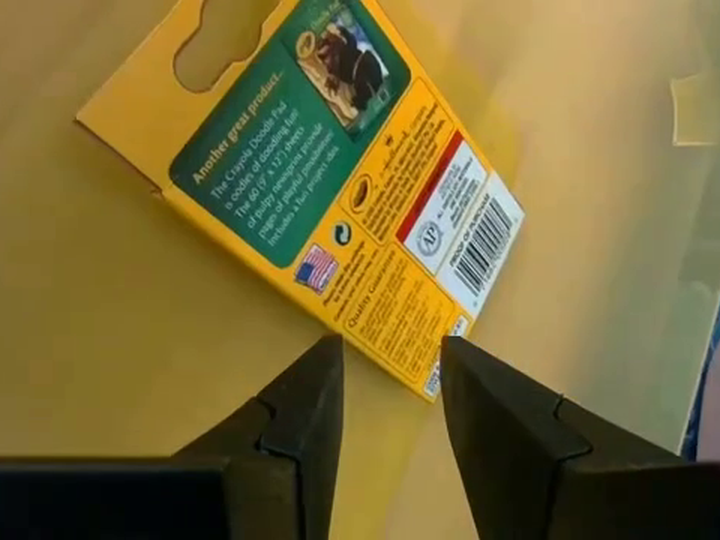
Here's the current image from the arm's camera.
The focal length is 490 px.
[INFO] pre-approach TCP alignment for the yellow-and-green cardboard crayon box @ x=312, y=180: 1.8cm to the left / 3.6cm up
